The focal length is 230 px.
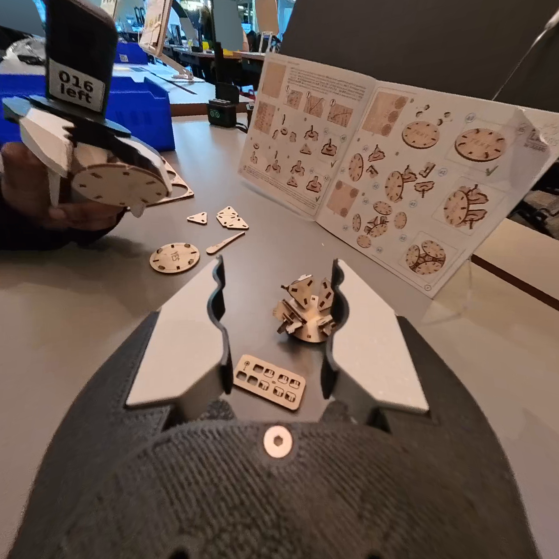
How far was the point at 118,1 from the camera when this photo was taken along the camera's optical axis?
5.245 ft

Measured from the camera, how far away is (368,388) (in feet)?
0.211

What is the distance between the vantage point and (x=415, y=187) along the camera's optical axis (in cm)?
24.9

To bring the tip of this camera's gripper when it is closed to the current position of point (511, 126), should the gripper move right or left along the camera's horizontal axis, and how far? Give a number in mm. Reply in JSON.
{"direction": "right", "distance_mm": 192}

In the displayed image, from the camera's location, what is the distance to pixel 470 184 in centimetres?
21.8

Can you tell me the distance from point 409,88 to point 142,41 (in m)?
1.398

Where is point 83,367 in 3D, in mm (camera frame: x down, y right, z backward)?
(66, -148, -177)

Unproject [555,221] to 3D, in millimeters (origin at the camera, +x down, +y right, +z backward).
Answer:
(-465, 2228, -1896)

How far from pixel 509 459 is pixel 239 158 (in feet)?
1.868

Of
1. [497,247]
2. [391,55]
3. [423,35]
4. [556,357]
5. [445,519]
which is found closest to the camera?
[445,519]

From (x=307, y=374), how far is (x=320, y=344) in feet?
0.097

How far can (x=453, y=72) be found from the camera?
0.230 meters

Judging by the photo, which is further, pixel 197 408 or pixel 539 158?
pixel 539 158

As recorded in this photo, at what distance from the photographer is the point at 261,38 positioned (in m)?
2.271

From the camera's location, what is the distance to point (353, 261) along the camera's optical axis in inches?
11.25

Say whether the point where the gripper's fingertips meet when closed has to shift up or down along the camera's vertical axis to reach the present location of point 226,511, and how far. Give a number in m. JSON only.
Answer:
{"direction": "down", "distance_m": 0.055}

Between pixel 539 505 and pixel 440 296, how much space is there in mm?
164

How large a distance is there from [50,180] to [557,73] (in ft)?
1.308

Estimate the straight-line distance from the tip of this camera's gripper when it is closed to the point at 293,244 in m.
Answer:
0.155

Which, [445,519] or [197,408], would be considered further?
[197,408]

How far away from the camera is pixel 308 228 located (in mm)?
330

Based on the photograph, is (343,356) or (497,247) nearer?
(343,356)

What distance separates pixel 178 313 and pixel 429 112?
294mm

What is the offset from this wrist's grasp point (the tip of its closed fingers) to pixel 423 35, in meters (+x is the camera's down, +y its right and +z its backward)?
(-0.240, 0.150, -0.092)

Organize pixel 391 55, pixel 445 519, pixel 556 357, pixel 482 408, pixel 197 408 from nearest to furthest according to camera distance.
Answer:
pixel 445 519
pixel 197 408
pixel 482 408
pixel 556 357
pixel 391 55

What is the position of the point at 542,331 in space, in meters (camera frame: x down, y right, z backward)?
(0.051, 0.257, -0.229)

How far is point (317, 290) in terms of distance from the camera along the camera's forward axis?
248 mm
